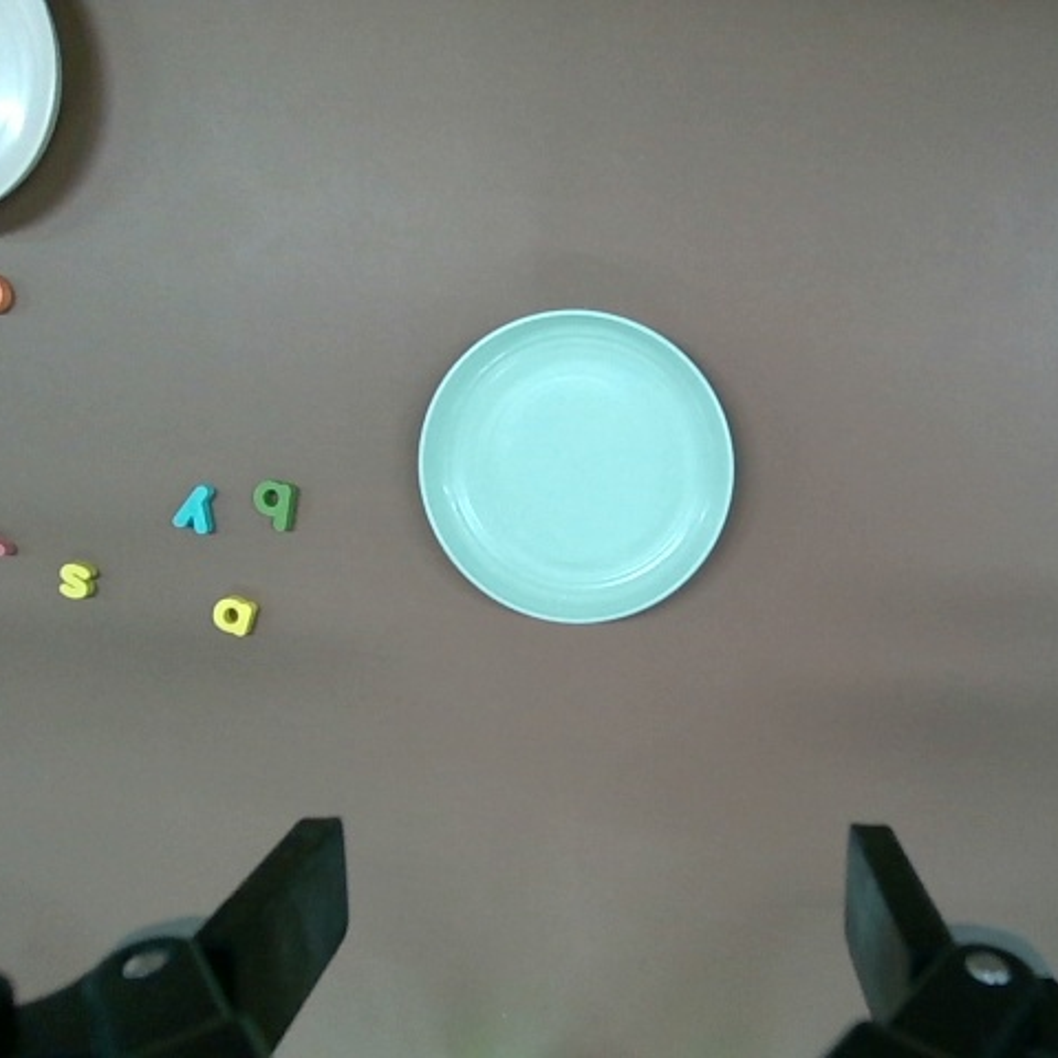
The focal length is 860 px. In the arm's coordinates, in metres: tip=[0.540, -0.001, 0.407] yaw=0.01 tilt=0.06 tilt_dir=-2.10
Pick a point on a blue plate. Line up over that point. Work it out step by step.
Blue plate: pixel (574, 439)
Spot straight below the gripper: (657, 520)
Gap right in the picture ≈ -0.053 m
Gap up in the picture ≈ 0.053 m
Picture right, in the arm's axes = (cos(yaw), sin(yaw)) = (cos(0.01), sin(0.01)) = (1.000, 0.010)
Picture up, in the arm's axes = (-sin(yaw), cos(yaw)) = (-0.010, 1.000)
Move = gap right × picture right + gap up × picture up = -0.053 × (1.000, 0.010) + 0.053 × (-0.010, 1.000) = (-0.054, 0.052) m
Goal = tip + move = (0.540, -0.001) + (-0.054, 0.052) = (0.486, 0.051) m
Distance to move = √((-0.054)² + 0.052²) = 0.075 m
Lined up to begin with (within 0.02 m)? 0.075 ≥ 0.02, so no
